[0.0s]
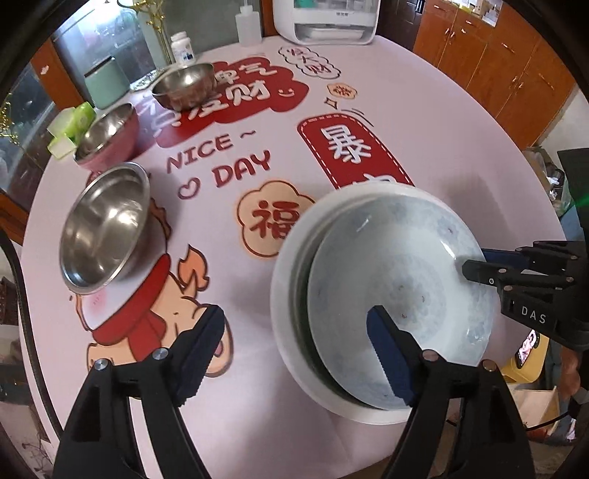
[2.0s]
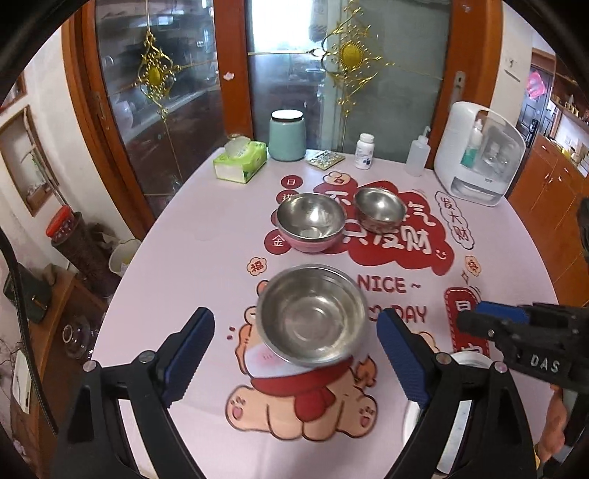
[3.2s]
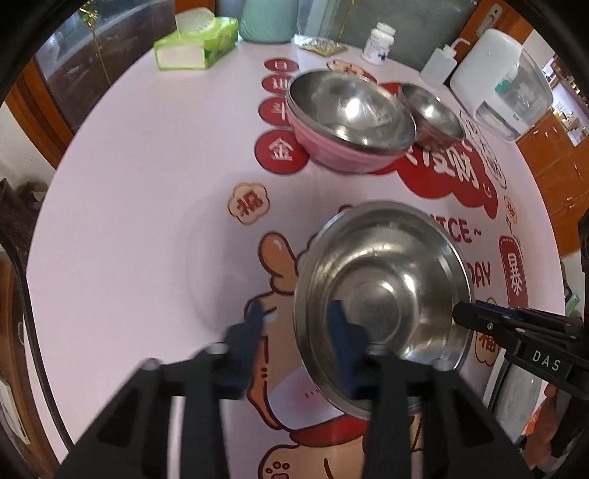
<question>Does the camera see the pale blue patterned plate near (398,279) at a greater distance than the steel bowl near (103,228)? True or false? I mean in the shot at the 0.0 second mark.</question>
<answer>false</answer>
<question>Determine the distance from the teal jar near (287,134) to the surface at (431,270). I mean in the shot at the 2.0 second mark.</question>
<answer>approx. 49.3 cm</answer>
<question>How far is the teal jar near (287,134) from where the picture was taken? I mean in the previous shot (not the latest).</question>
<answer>approx. 56.4 cm</answer>
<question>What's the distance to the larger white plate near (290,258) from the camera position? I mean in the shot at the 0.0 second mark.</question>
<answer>approx. 18.6 cm</answer>
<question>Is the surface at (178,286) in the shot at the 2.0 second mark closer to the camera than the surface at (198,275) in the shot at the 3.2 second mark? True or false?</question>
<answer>false</answer>
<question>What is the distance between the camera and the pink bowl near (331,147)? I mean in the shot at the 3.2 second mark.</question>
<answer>approx. 15.7 cm</answer>
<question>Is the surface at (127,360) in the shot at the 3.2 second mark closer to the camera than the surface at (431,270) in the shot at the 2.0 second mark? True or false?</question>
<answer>true</answer>
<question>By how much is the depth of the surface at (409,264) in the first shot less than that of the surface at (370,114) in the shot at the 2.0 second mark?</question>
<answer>41.0 cm</answer>
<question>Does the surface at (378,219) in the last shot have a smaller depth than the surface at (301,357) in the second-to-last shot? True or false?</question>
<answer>true</answer>
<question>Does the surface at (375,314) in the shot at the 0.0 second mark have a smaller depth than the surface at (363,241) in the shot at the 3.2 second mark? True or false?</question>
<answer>true</answer>
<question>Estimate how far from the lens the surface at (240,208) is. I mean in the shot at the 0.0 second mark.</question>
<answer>approx. 22.5 cm</answer>
